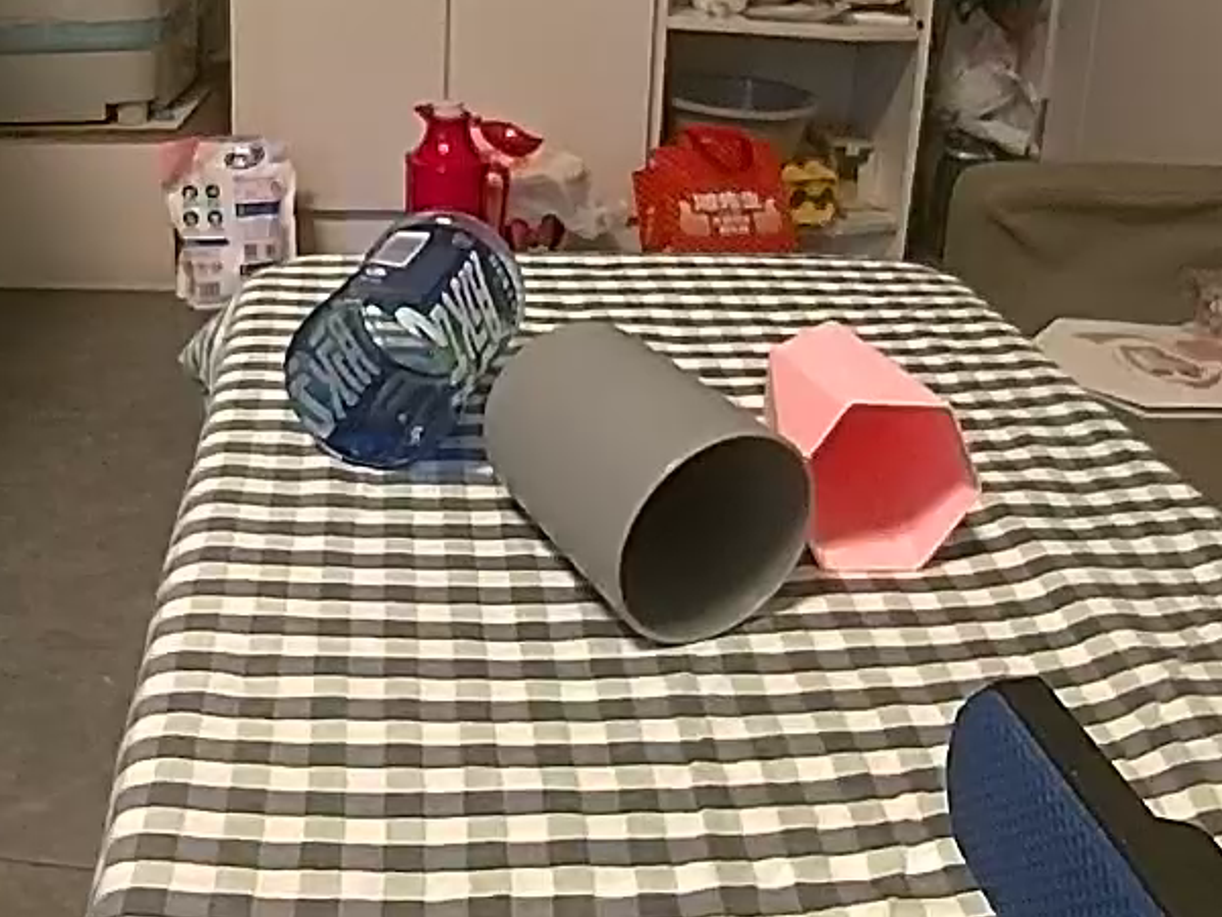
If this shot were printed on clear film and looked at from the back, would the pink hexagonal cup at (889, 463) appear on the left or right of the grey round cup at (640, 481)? Left.
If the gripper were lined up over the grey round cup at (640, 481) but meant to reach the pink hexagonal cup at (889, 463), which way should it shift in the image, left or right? Right.
